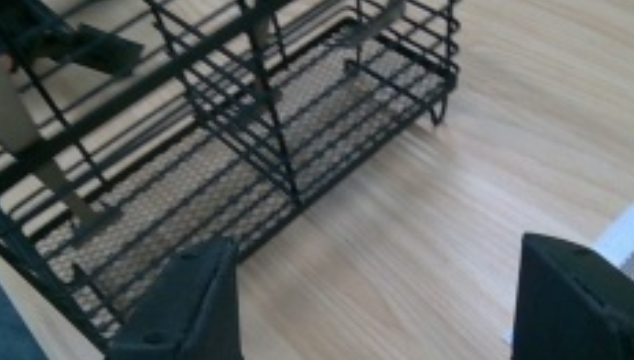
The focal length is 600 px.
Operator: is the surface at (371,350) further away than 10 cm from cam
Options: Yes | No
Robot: Yes
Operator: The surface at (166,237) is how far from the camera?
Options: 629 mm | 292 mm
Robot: 292 mm
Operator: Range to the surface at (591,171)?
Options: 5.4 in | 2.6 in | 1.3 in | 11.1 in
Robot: 11.1 in
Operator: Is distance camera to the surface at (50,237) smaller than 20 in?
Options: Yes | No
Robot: Yes
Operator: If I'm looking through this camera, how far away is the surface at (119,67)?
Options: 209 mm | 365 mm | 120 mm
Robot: 365 mm
